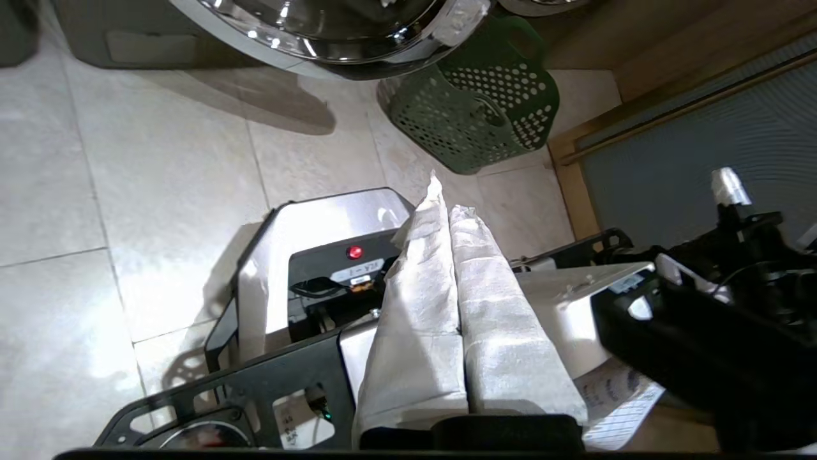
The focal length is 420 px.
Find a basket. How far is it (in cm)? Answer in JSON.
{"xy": [473, 108], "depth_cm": 100.4}
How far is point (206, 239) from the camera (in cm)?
95.4
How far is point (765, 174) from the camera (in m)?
1.051
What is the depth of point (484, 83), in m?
1.267
